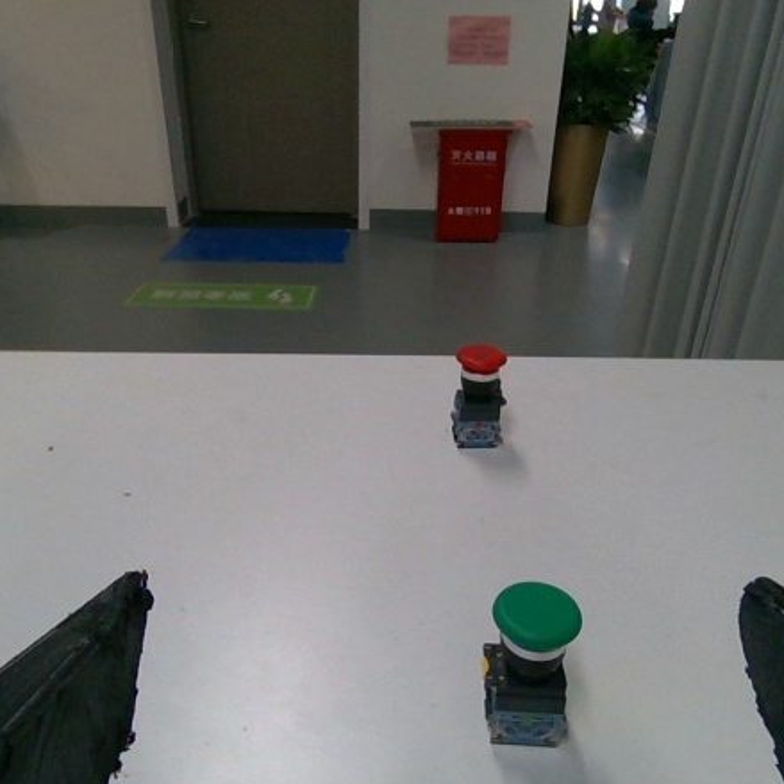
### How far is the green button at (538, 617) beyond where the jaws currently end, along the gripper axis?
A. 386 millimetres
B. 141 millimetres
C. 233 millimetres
B. 141 millimetres

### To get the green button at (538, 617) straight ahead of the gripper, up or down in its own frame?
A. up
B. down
B. down

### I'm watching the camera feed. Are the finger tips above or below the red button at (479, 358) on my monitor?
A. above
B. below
B. below

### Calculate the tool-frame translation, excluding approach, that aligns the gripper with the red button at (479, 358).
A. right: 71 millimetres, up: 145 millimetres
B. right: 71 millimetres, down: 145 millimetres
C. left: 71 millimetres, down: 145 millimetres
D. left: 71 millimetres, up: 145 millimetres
B. right: 71 millimetres, down: 145 millimetres

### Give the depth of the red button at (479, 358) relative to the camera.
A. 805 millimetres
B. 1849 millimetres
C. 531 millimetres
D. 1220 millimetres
C. 531 millimetres

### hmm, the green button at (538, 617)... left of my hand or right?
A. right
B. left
A. right

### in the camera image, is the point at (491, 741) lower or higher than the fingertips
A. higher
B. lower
B. lower

